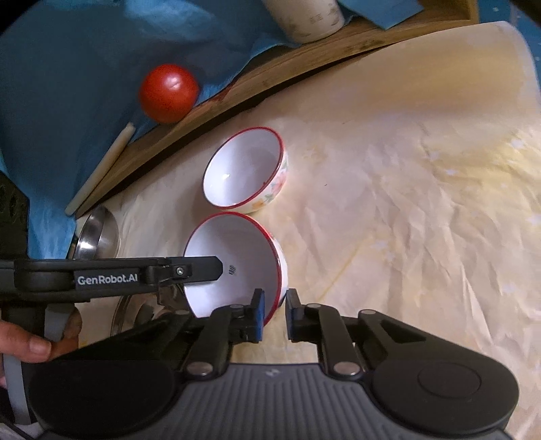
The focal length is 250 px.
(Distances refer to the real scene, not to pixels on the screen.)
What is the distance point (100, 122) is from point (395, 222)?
0.408 metres

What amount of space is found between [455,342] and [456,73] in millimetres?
213

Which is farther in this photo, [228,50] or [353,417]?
[228,50]

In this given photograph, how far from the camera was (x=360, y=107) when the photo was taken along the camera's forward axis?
20.8 centimetres

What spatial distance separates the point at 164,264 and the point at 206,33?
248 millimetres

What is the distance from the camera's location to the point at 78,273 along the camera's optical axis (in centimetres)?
9.4

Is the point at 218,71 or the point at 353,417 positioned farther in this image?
the point at 218,71

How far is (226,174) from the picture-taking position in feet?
0.807

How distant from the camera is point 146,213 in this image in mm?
337

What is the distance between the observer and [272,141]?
0.706 ft

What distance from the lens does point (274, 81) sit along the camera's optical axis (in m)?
0.206

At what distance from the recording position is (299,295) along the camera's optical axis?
182mm

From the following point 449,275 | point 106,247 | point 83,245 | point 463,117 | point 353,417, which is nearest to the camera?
point 353,417

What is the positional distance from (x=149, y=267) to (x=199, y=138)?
23.3 cm

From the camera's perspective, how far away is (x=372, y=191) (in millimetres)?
183

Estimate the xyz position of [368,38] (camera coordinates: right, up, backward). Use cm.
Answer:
(8.3, 17.4, -16.0)

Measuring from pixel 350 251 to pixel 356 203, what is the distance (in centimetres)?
3.8

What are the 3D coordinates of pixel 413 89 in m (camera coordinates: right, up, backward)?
(0.125, 0.131, -0.172)

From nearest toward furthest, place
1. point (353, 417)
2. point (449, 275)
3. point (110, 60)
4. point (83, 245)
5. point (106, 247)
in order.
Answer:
point (353, 417) < point (449, 275) < point (110, 60) < point (106, 247) < point (83, 245)

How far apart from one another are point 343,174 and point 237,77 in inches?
5.98

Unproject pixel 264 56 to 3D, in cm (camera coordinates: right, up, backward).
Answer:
(-1.0, 18.9, -21.6)

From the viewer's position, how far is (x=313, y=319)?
0.320 ft
